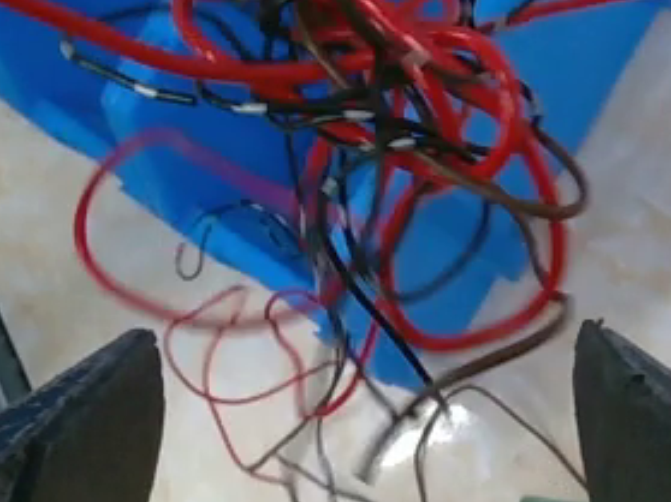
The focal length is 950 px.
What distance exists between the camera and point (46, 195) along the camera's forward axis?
1.977 feet

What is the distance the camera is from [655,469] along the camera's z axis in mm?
105

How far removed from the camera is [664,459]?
0.10m

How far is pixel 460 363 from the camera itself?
0.40 m

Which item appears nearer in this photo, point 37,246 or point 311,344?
point 311,344

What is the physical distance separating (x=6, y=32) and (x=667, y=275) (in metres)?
0.36

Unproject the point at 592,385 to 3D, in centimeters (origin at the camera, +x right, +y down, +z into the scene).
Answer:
(3.8, 2.0, 13.6)

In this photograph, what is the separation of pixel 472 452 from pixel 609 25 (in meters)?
0.18

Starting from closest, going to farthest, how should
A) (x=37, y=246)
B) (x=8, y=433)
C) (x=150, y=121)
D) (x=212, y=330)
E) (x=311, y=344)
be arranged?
(x=8, y=433), (x=150, y=121), (x=311, y=344), (x=212, y=330), (x=37, y=246)

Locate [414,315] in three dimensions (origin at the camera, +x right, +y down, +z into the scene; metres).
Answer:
(0.031, 0.025, 0.370)

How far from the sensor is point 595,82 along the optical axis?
0.39 meters

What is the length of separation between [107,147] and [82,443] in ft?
1.33

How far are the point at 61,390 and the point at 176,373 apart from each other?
1.259 feet

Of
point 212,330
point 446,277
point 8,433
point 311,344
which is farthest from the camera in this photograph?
point 212,330

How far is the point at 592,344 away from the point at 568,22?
0.24 meters

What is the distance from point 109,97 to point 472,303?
0.18 m

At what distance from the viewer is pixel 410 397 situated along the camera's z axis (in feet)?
1.35

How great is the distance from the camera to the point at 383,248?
0.33m

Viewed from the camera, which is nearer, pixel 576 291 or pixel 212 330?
pixel 576 291

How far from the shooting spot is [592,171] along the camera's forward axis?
15.53 inches

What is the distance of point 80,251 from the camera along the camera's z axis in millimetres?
565

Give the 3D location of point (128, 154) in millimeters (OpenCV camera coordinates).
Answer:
(-90, -42, 419)

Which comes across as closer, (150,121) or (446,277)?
(446,277)
